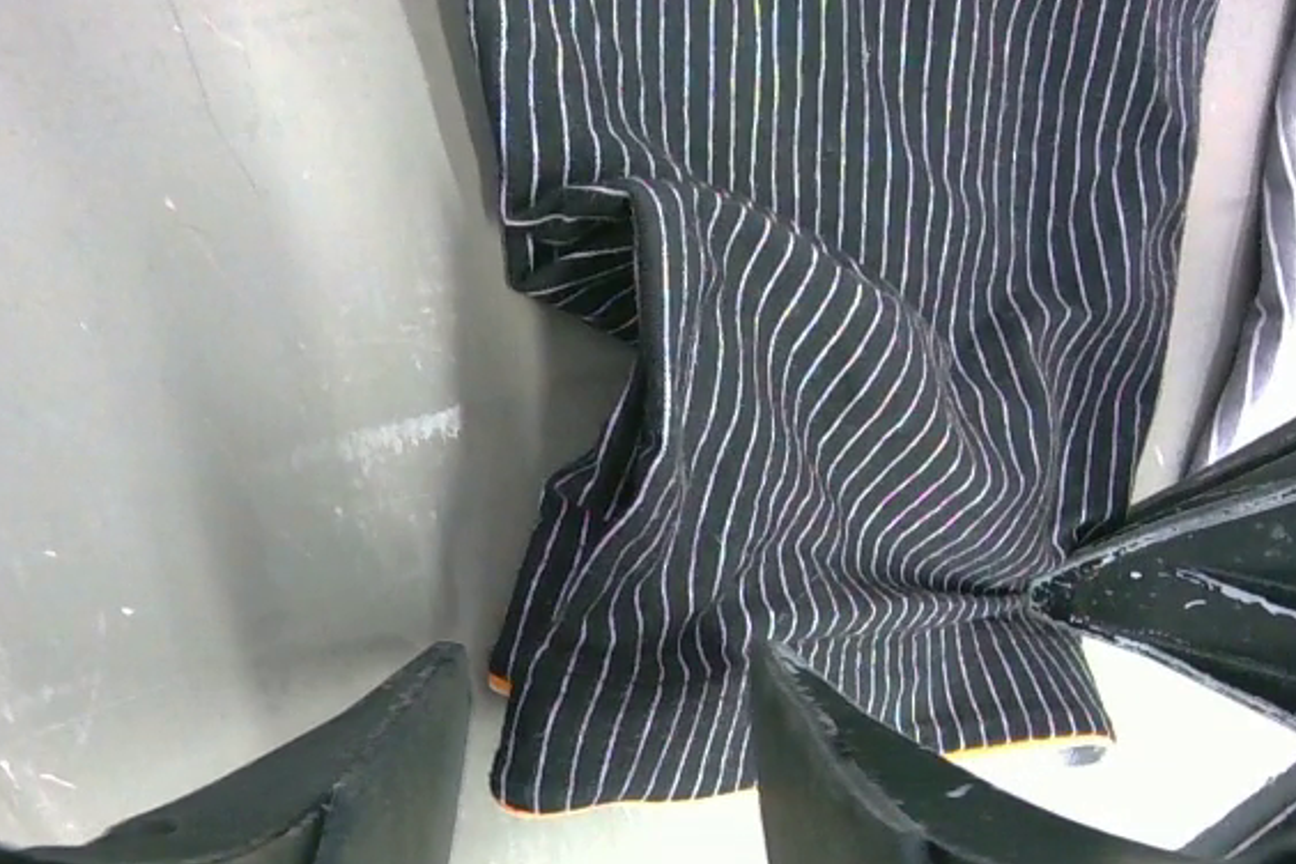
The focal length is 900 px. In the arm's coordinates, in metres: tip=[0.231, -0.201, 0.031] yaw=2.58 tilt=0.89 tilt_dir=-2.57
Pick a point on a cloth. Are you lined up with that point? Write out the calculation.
Cloth: pixel (876, 224)
Going straight down, the gripper lands at: (594, 659)
Gap right in the image ~ 0.063 m
Gap up in the image ~ 0.080 m
Image right, in the arm's axes = (cos(yaw), sin(yaw)) = (cos(2.58), sin(2.58)) = (-0.846, 0.533)
Image up, in the arm's axes = (-sin(yaw), cos(yaw)) = (-0.533, -0.846)
Move = gap right * image right + gap up * image up = 0.063 * (-0.846, 0.533) + 0.080 * (-0.533, -0.846) = (-0.096, -0.034) m
Target = tip + move = (0.231, -0.201) + (-0.096, -0.034) = (0.135, -0.235) m
Length of the move = sqrt((-0.096)**2 + (-0.034)**2) = 0.102 m
Lined up (within 0.02 m)? 0.102 >= 0.02, so no
